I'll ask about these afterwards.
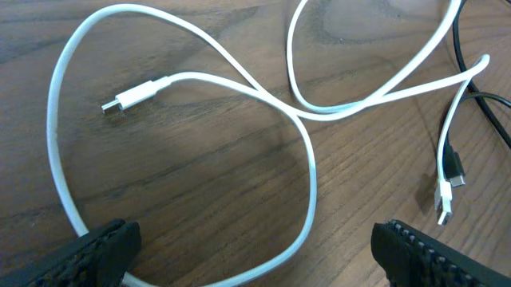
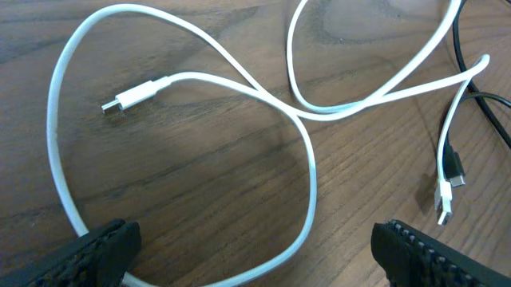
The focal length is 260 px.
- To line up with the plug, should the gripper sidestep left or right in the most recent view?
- Right.
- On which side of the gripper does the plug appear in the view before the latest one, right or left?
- Right.
